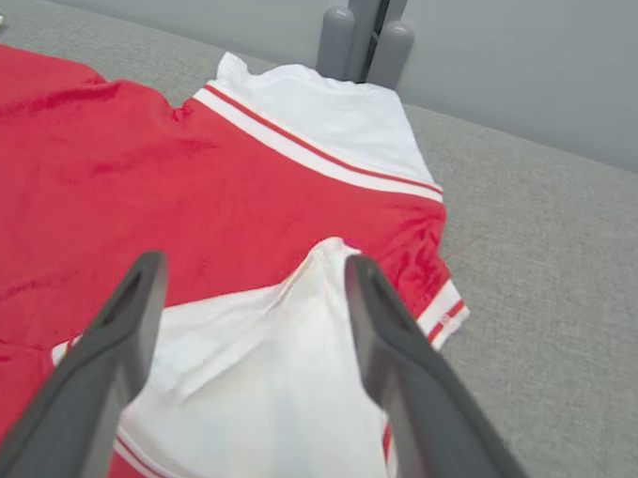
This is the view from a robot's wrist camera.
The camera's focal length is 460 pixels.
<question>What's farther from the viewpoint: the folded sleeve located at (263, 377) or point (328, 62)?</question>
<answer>Looks like point (328, 62).</answer>
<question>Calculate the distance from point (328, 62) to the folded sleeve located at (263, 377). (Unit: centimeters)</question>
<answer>Estimated: 48.9 cm.</answer>
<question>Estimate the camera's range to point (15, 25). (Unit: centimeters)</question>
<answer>Point (15, 25) sits about 32.4 cm away.</answer>
